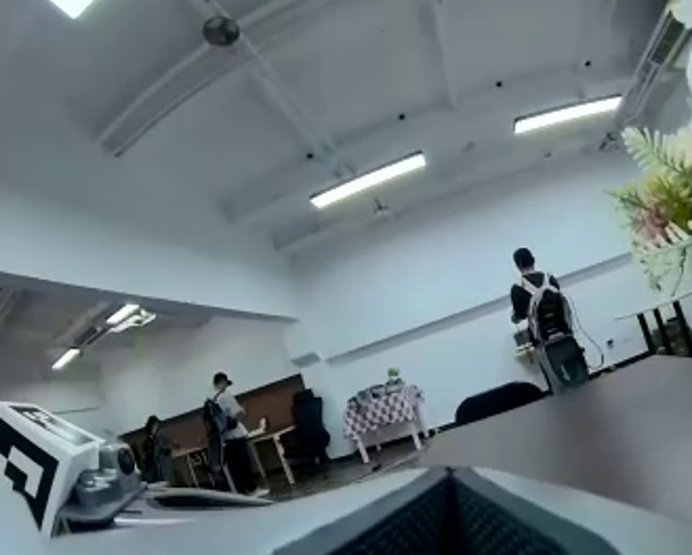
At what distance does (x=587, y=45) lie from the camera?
2.182 meters

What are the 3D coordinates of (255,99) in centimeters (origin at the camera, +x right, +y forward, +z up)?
(-81.5, 263.9, 146.3)

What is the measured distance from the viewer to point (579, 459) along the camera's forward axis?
379mm

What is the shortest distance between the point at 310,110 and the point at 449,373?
3.301 metres

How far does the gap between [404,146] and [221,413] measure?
3.827 m

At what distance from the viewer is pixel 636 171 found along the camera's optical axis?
3.014m

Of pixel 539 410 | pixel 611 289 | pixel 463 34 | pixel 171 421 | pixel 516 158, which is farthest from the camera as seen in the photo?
pixel 171 421

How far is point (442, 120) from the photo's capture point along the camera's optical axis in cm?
307.0

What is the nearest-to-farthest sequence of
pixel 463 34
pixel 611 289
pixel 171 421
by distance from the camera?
pixel 463 34
pixel 611 289
pixel 171 421

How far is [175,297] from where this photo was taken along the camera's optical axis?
110.57 inches

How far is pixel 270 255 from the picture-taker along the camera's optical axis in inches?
172.10

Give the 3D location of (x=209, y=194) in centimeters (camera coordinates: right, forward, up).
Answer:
(-153.1, 363.7, 90.9)

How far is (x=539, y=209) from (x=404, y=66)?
2414 mm

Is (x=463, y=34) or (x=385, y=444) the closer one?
(x=463, y=34)

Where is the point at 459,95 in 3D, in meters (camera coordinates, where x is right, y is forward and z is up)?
(1.026, 2.894, 1.877)

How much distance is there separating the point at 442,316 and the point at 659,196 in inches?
154.54

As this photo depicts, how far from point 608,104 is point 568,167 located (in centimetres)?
136.4

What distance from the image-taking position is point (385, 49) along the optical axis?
236.2 centimetres

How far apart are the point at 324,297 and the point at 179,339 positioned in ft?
9.760

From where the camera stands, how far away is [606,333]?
2.926m

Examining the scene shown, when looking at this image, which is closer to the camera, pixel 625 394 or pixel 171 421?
pixel 625 394

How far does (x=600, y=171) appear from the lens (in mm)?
3245

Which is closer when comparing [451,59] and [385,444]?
[451,59]
